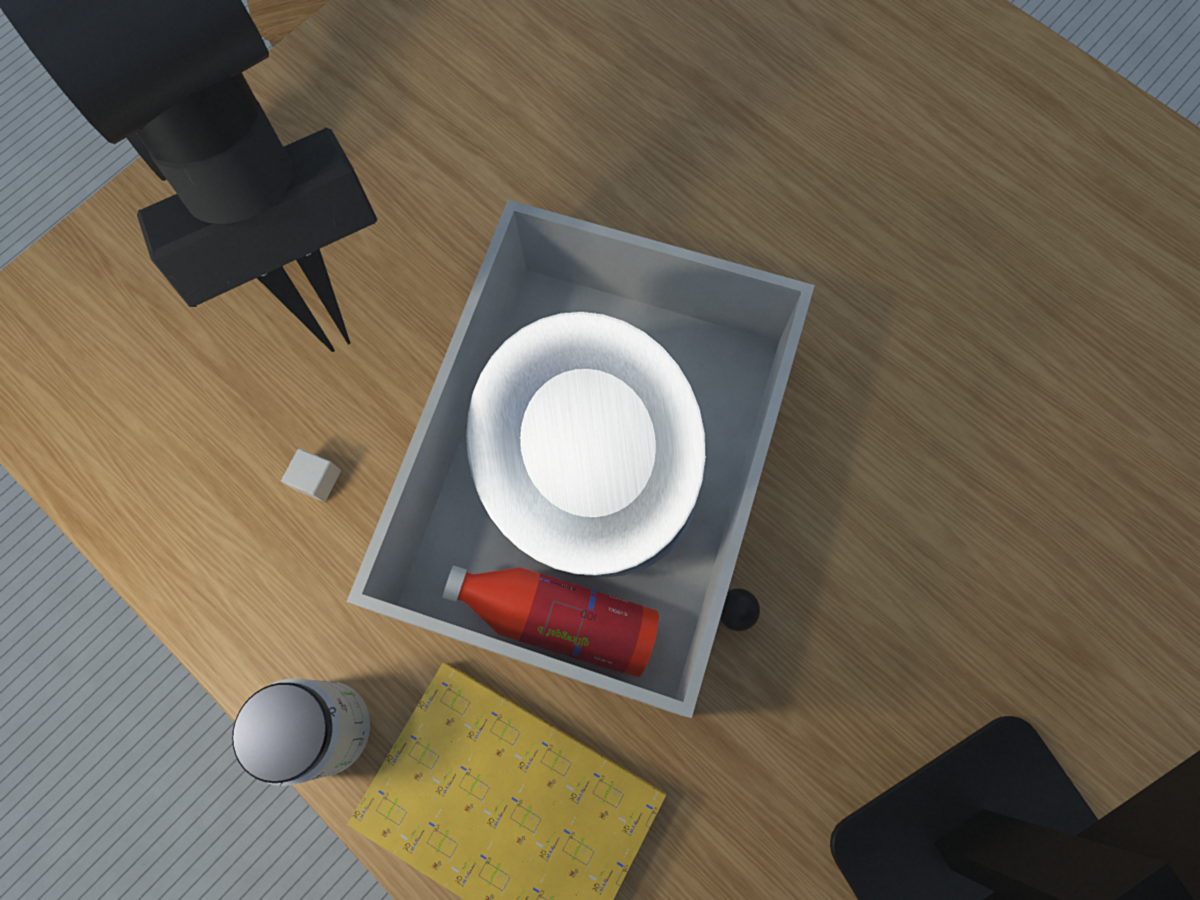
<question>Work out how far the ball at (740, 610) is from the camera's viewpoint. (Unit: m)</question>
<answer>Maybe 0.798m.</answer>
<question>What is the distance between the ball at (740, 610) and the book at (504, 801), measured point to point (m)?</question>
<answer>~0.270m</answer>
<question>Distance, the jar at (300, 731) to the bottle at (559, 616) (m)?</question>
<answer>About 0.229m apart.</answer>
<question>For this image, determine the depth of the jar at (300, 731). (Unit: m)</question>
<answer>Maybe 0.700m.</answer>
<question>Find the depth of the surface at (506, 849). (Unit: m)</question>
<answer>0.759m, roughly.</answer>
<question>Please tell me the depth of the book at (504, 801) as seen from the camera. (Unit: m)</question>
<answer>It's roughly 0.770m from the lens.</answer>
